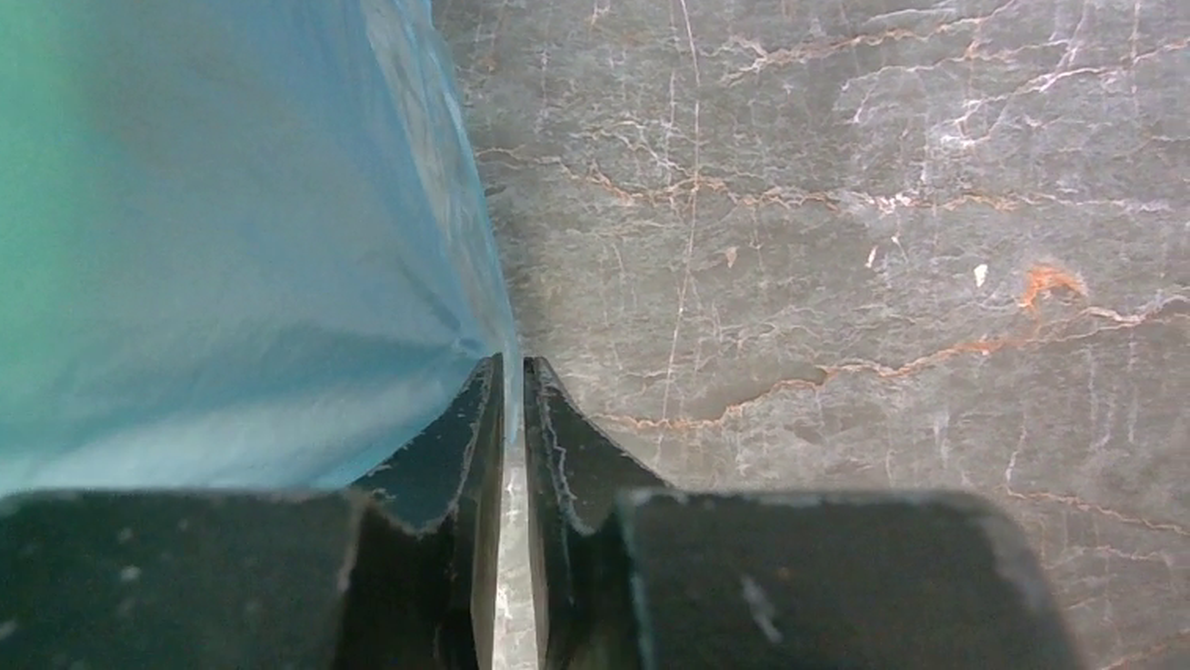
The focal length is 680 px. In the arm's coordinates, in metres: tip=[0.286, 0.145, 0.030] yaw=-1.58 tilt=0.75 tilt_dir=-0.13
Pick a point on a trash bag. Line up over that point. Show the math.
Trash bag: at (183, 301)
Where the gripper would land: (502, 346)
Gap right in the image ≈ -0.078 m
Gap up in the image ≈ 0.013 m
Image right, in the arm's axes = (cos(yaw), sin(yaw)) = (cos(-1.58), sin(-1.58)) = (-0.009, -1.000)
Image up, in the arm's axes = (-sin(yaw), cos(yaw)) = (1.000, -0.009)
Move = gap right × image right + gap up × image up = -0.078 × (-0.009, -1.000) + 0.013 × (1.000, -0.009) = (0.014, 0.078) m
Goal = tip + move = (0.286, 0.145) + (0.014, 0.078) = (0.300, 0.223) m
Length of the move = √(0.014² + 0.078²) = 0.079 m
Lined up already (within 0.02 m)? 0.079 ≥ 0.02, so no
